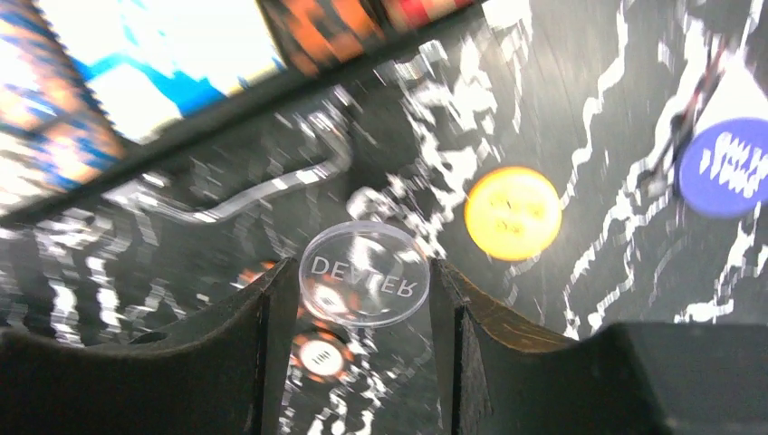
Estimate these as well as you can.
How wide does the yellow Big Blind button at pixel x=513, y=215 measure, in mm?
50 mm
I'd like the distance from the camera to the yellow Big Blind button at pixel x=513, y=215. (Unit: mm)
208 mm
